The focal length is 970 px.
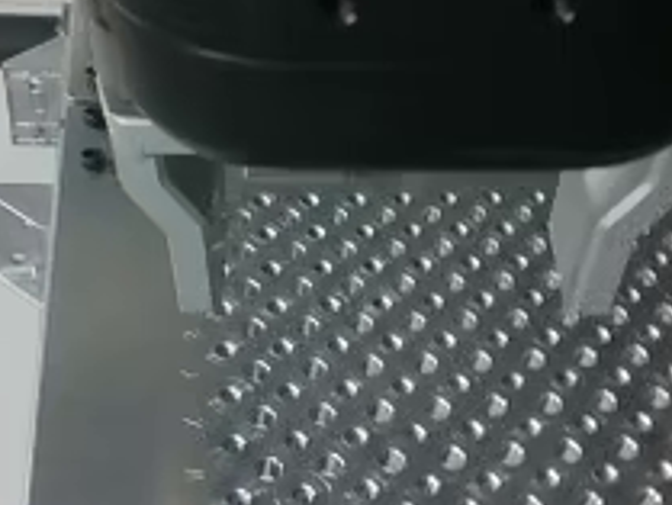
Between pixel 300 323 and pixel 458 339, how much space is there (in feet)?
0.19

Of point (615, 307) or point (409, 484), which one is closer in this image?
point (409, 484)

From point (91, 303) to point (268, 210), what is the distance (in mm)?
85

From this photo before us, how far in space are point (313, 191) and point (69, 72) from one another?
13.5cm

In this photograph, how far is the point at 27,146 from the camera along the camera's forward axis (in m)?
0.47

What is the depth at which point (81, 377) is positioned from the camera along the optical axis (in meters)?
0.33

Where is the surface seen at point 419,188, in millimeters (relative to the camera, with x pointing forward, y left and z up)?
(421, -36, 28)

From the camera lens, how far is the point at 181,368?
1.095ft

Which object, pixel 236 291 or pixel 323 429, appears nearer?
pixel 323 429

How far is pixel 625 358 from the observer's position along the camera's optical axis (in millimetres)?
361

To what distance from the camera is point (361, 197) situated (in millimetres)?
411

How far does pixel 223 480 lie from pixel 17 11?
0.34 metres

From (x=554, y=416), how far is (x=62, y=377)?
0.17 m

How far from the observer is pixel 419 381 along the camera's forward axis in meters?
0.34

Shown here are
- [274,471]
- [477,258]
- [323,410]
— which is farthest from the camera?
[477,258]

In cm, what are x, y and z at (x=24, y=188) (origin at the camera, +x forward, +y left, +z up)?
(41.4, 13.3, 2.7)

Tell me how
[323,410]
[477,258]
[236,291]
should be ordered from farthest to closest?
[477,258]
[236,291]
[323,410]

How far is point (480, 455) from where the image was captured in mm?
321

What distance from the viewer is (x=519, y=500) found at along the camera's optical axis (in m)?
0.31

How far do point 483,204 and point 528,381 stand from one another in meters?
0.10

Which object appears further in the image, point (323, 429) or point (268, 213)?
point (268, 213)

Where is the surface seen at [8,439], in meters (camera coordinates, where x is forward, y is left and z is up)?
(0.318, 0.107, -0.061)

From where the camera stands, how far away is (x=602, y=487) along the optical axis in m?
0.32
